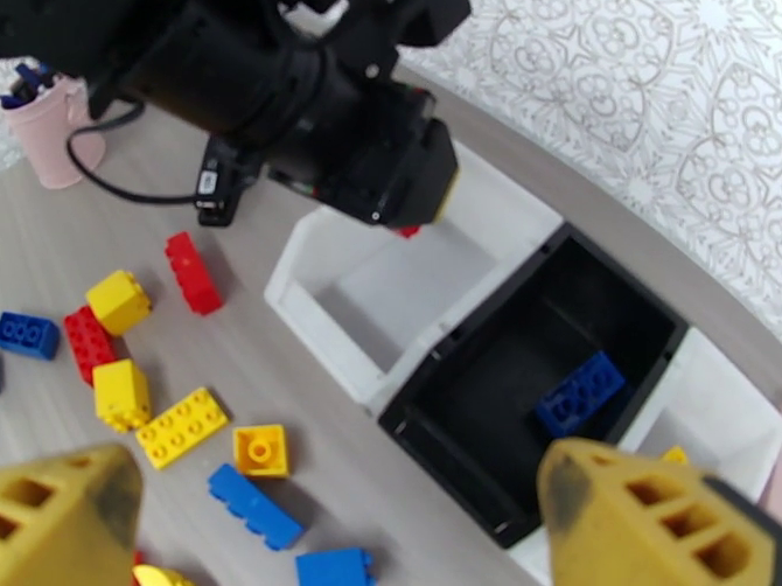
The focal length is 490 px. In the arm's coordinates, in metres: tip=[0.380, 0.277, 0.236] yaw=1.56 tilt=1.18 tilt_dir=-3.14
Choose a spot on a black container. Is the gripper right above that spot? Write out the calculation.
Black container: pixel (648, 316)
Spot straight below the gripper: (368, 545)
Error right in the picture ≈ 0.194 m
Error up in the picture ≈ 0.115 m
Picture right, in the arm's axes = (cos(yaw), sin(yaw)) = (cos(1.56), sin(1.56)) = (0.011, 1.000)
Picture up, in the arm's axes = (-sin(yaw), cos(yaw)) = (-1.000, 0.011)
Move = error right · picture right + error up · picture up = 0.194 · (0.011, 1.000) + 0.115 · (-1.000, 0.011) = (-0.113, 0.195) m
New position = tip + move = (0.380, 0.277) + (-0.113, 0.195) = (0.267, 0.472) m
Length of the move = √((-0.113)² + 0.195²) = 0.225 m
Lined up (within 0.02 m)? 0.225 ≥ 0.02, so no
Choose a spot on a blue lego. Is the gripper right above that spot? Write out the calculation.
Blue lego: pixel (581, 392)
Spot straight below the gripper: (368, 545)
Error right in the picture ≈ 0.151 m
Error up in the picture ≈ 0.087 m
Picture right, in the arm's axes = (cos(yaw), sin(yaw)) = (cos(1.56), sin(1.56)) = (0.011, 1.000)
Picture up, in the arm's axes = (-sin(yaw), cos(yaw)) = (-1.000, 0.011)
Move = error right · picture right + error up · picture up = 0.151 · (0.011, 1.000) + 0.087 · (-1.000, 0.011) = (-0.085, 0.152) m
New position = tip + move = (0.380, 0.277) + (-0.085, 0.152) = (0.295, 0.429) m
Length of the move = √((-0.085)² + 0.152²) = 0.174 m
Lined up (within 0.02 m)? 0.174 ≥ 0.02, so no
